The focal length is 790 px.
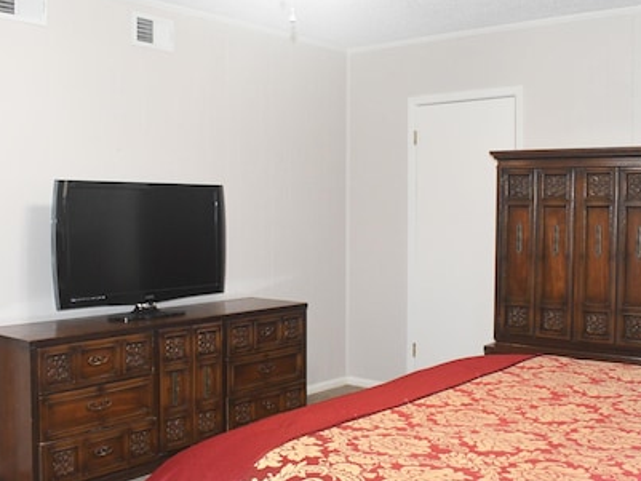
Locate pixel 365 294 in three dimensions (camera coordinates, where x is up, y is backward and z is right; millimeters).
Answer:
(-417, -6033, 346)

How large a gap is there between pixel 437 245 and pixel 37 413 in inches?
119

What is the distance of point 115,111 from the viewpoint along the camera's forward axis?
4.53 metres

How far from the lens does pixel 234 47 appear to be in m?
5.17

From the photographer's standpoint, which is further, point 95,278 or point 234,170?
point 234,170

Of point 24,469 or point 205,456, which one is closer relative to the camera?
point 205,456

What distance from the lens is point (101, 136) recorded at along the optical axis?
4467mm

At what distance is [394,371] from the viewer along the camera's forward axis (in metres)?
5.88

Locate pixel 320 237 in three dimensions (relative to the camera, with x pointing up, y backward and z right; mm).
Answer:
(24, -5869, 2)

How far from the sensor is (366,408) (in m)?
2.43

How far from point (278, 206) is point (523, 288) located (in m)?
1.83

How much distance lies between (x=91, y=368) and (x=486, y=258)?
2.76 metres

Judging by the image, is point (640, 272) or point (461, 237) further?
point (461, 237)

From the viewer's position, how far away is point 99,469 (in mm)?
3833

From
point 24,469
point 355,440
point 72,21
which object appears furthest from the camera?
point 72,21

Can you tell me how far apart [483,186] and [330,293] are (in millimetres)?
1440

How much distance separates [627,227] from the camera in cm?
425

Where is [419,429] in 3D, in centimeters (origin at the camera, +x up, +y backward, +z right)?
(-54, -223, 28)

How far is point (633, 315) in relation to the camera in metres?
4.23

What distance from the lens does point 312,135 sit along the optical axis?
5.78 metres

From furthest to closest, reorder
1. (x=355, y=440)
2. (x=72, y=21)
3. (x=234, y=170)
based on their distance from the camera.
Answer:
(x=234, y=170)
(x=72, y=21)
(x=355, y=440)

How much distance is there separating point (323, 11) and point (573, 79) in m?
1.64

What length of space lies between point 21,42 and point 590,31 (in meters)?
3.33
